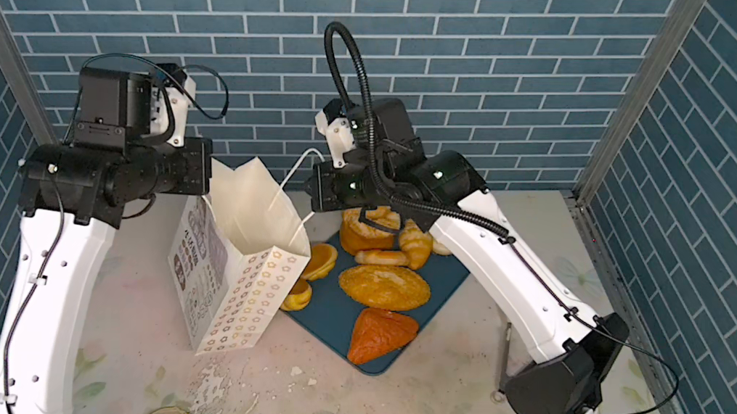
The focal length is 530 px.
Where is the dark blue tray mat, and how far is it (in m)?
(359, 312), 1.016 m
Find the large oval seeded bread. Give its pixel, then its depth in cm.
(362, 284), 101.8 cm
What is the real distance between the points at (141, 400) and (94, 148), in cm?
56.1
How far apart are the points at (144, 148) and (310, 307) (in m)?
0.530
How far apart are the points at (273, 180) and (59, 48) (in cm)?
52.0
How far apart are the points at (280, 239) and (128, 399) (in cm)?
38.6
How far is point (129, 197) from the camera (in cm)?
50.2
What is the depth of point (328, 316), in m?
1.026
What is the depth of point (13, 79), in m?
1.023
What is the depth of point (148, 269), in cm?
111.4
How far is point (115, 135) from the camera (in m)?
0.502
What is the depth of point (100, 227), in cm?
46.3
